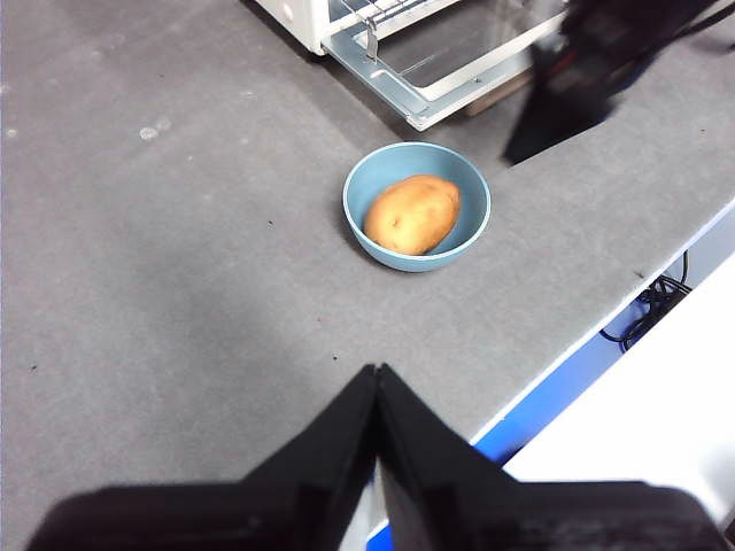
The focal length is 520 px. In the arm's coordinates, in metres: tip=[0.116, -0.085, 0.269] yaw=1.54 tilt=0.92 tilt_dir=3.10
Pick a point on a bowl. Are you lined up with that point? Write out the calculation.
Bowl: at (416, 262)
Where the gripper would land, going straight down: (376, 537)
Offset right in the picture ≈ 0.033 m
Offset up in the picture ≈ 0.190 m
Picture right, in the arm's axes = (cos(yaw), sin(yaw)) = (cos(1.54), sin(1.54)) = (0.031, 1.000)
Picture up, in the arm's axes = (-sin(yaw), cos(yaw)) = (-1.000, 0.031)
Move = offset right × picture right + offset up × picture up = 0.033 × (0.031, 1.000) + 0.190 × (-1.000, 0.031) = (-0.189, 0.039) m
Goal = tip + move = (0.116, -0.085) + (-0.189, 0.039) = (-0.073, -0.046) m
Length of the move = √((-0.189)² + 0.039²) = 0.193 m
Lined up (within 0.02 m)? 0.193 ≥ 0.02, so no
